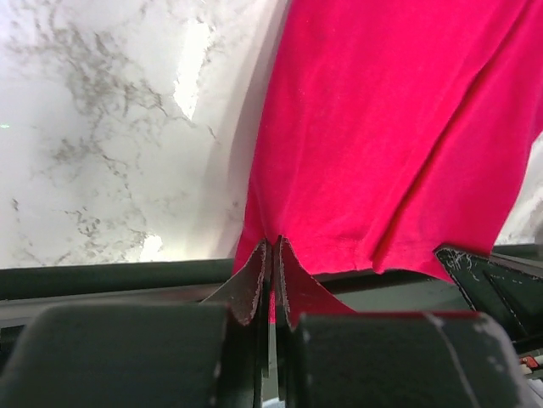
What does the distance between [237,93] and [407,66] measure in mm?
84

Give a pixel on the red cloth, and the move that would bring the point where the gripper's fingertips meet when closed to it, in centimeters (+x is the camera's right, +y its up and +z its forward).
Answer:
(382,128), offset (5.5, 5.7, 1.8)

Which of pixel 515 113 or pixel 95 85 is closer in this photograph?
pixel 95 85

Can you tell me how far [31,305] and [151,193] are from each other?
69mm

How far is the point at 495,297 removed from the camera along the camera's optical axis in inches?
9.63

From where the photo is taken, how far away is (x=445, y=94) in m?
0.176

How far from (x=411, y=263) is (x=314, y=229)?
11.5 cm

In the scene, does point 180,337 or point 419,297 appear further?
point 419,297

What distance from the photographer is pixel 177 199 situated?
0.138m

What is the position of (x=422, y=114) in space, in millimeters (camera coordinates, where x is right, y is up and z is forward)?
(77, 48, 175)

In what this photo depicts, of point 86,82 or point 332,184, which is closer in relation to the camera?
point 86,82

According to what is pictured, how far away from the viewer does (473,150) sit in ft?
0.710

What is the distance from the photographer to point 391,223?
0.707ft

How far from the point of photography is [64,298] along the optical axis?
140 millimetres

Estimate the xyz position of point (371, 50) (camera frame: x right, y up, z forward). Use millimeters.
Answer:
(40, 66, 140)

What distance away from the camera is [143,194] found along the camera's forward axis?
130mm

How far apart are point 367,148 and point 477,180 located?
11.3cm

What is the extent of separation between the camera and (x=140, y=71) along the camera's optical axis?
0.347ft
